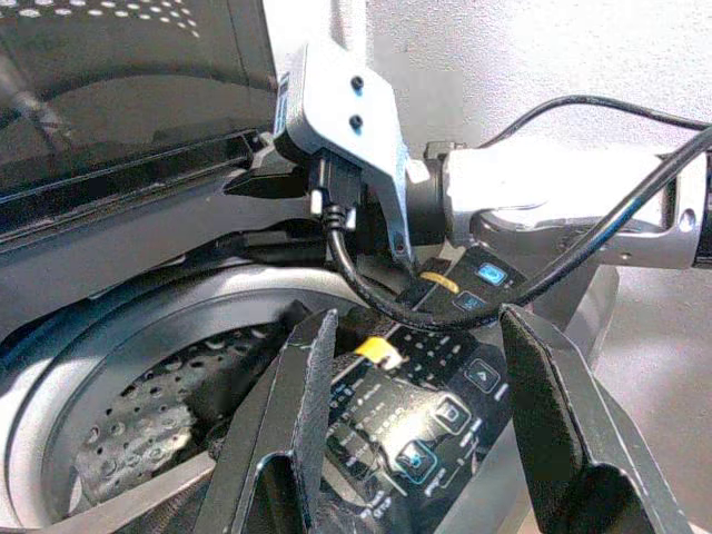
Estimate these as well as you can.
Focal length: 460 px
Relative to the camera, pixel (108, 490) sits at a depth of 47.8 centimetres.
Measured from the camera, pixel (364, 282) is 20.3 centimetres away.
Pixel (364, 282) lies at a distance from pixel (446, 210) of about 6.1 centimetres.
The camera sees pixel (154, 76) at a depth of 41.6 centimetres.
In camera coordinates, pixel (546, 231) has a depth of 21.4 centimetres.
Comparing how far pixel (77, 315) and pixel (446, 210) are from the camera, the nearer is pixel (446, 210).
